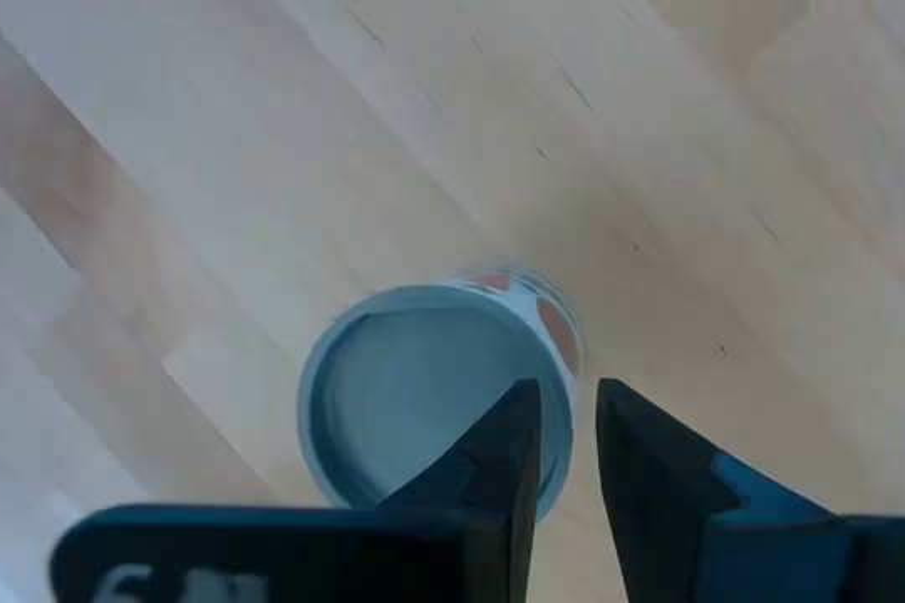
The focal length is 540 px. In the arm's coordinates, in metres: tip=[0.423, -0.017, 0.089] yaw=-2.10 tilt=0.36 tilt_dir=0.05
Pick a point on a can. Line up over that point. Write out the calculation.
Can: pixel (423, 394)
Where the gripper would land: (594, 347)
Offset right in the image ≈ -0.034 m
Offset up in the image ≈ -0.003 m
Image right, in the arm's axes = (cos(yaw), sin(yaw)) = (cos(-2.10), sin(-2.10)) = (-0.505, -0.863)
Image up, in the arm's axes = (-sin(yaw), cos(yaw)) = (0.863, -0.505)
Move = offset right * image right + offset up * image up = -0.034 * (-0.505, -0.863) + (-0.003) * (0.863, -0.505) = (0.015, 0.031) m
Goal = tip + move = (0.423, -0.017) + (0.015, 0.031) = (0.438, 0.014) m
Distance to move = sqrt(0.015^2 + 0.031^2) = 0.034 m
Lined up already (within 0.02 m)? 0.034 >= 0.02, so no
